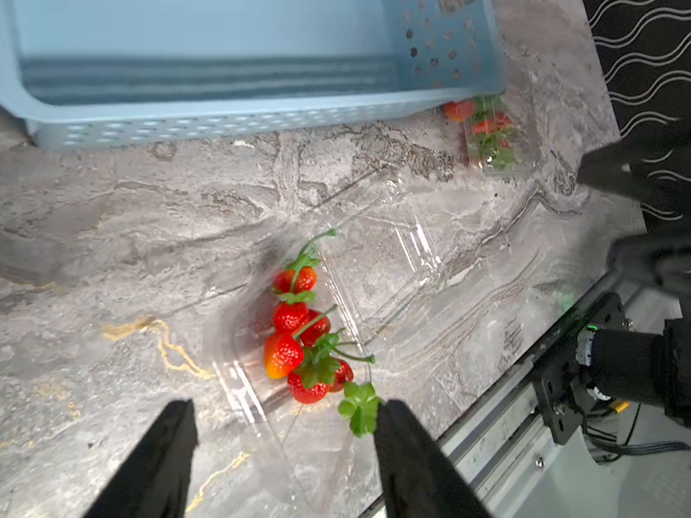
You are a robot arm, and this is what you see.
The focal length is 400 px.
the strawberry near [283, 349] lateral displacement = left 5 mm
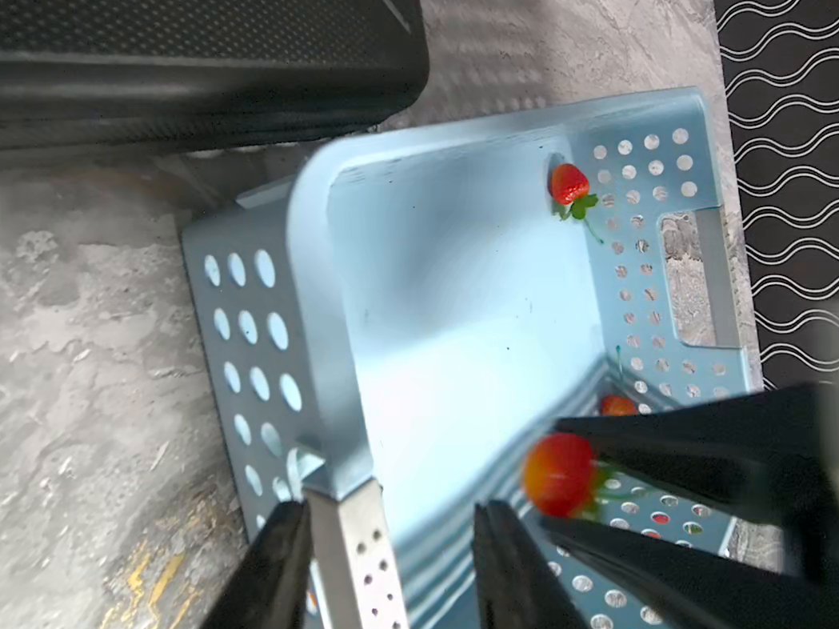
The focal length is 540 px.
the light blue perforated basket near [417, 318] lateral displacement = right 8 mm
